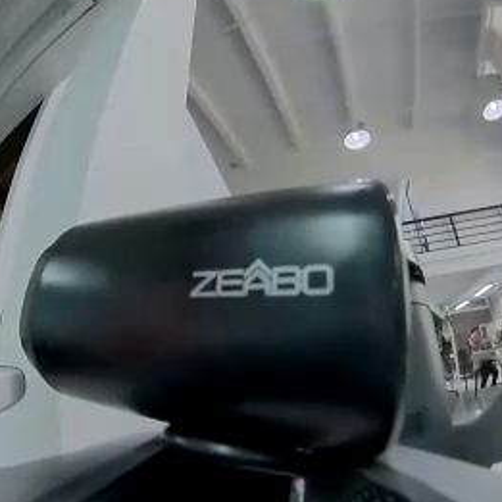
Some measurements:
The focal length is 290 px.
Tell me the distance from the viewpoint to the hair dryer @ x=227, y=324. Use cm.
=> 7.7 cm or so.
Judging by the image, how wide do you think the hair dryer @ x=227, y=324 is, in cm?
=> That'd be about 7.8 cm.
